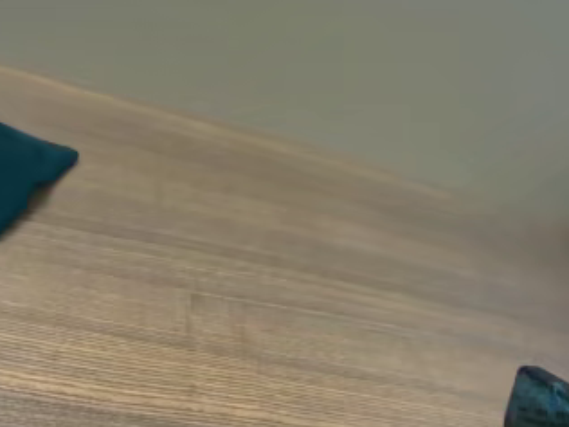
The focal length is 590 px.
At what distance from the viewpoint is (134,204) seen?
1.465ft

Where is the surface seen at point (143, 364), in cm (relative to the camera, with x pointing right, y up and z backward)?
(-7.9, -8.4, -32.2)

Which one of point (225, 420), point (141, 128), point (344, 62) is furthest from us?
point (344, 62)

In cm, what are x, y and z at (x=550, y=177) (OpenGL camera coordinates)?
(32.3, 4.5, -74.5)

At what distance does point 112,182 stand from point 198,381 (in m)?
0.196

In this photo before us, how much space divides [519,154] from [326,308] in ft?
1.314

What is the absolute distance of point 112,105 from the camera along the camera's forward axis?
0.571 metres

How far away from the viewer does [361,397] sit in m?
0.373

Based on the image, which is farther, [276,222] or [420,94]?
[420,94]

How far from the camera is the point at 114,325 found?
337 mm

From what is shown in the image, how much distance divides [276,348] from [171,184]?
0.598 ft

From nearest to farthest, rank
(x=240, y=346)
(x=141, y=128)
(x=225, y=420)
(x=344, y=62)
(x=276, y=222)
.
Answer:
(x=225, y=420)
(x=240, y=346)
(x=276, y=222)
(x=141, y=128)
(x=344, y=62)

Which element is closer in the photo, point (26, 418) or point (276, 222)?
point (26, 418)

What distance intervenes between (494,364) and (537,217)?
37.4 centimetres

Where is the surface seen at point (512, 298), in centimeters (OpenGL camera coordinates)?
(21.0, -7.8, -56.7)

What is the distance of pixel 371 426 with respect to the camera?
0.356m

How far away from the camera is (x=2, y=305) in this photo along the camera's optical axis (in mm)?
314

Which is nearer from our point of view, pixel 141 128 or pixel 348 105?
pixel 141 128

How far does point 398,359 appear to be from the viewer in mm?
420

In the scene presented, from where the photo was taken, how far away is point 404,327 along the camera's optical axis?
455 mm

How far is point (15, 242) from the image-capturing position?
359 mm

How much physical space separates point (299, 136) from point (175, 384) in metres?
0.389
